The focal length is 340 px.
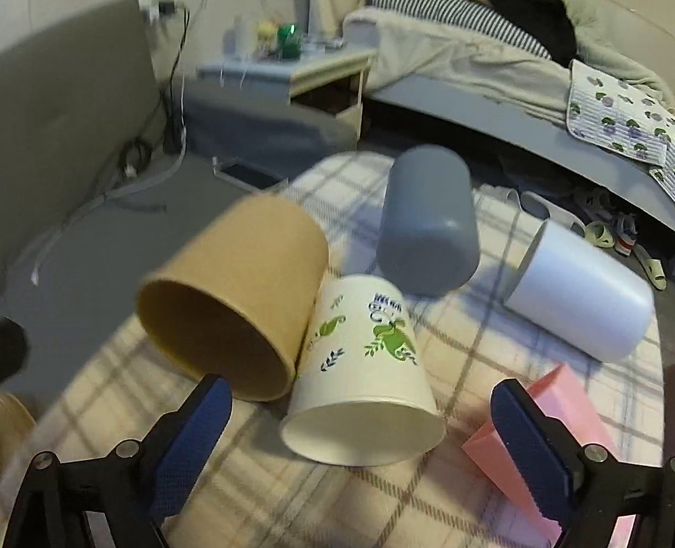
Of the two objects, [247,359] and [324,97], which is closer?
[247,359]

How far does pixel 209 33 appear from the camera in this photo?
849 millimetres

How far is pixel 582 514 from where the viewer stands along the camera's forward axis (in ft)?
0.137

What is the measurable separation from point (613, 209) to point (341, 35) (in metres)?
1.381

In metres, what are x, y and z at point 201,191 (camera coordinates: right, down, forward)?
(-0.285, -0.172, 0.658)

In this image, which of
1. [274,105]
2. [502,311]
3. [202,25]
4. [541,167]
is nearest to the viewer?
[502,311]

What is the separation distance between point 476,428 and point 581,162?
118.8 centimetres

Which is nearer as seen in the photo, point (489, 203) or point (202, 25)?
point (489, 203)

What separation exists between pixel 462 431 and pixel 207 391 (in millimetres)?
144

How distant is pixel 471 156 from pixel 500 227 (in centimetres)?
134.2

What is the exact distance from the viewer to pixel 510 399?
0.089m

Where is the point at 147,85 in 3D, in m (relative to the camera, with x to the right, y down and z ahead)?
(-0.469, -0.458, 0.647)

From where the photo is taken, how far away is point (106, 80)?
1.792 ft

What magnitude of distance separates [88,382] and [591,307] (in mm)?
330

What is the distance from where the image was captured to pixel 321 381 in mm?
127

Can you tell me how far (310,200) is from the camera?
1.015ft

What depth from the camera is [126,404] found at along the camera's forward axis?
170mm

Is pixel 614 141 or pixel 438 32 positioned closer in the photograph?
pixel 614 141

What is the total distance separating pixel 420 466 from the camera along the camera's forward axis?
0.157 m

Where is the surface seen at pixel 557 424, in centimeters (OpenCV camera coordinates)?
(6.0, 4.1, 7.3)

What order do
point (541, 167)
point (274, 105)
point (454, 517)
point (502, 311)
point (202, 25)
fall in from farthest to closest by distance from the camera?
1. point (541, 167)
2. point (202, 25)
3. point (274, 105)
4. point (502, 311)
5. point (454, 517)

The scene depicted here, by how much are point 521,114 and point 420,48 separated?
43.5 cm

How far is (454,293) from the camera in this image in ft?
0.786
